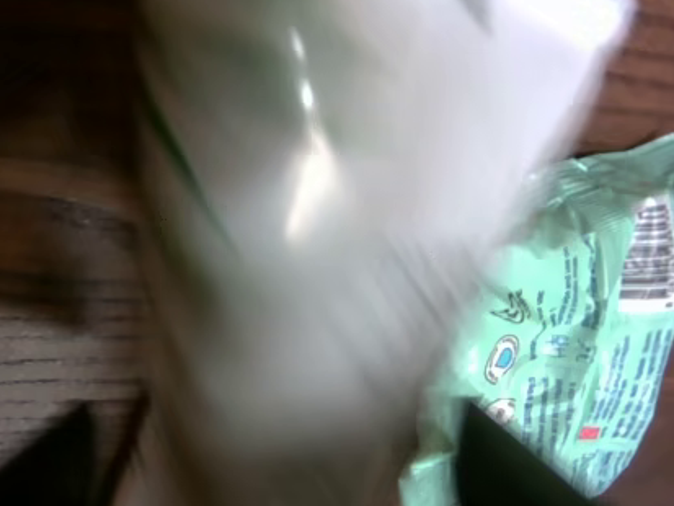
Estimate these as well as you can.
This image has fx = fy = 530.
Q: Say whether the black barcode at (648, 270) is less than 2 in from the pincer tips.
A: No
